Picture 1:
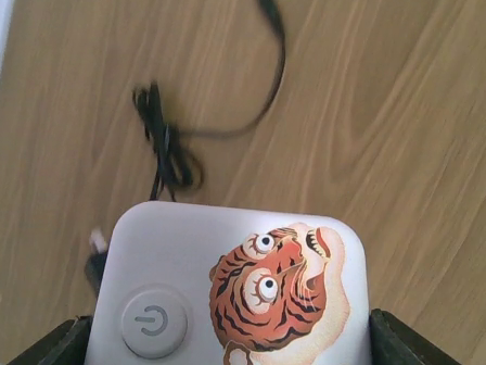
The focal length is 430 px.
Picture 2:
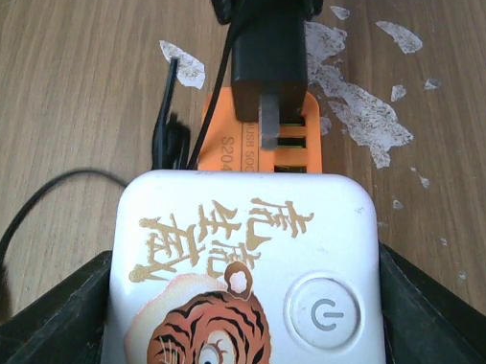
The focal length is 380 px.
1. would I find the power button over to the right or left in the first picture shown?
left
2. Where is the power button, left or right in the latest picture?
right
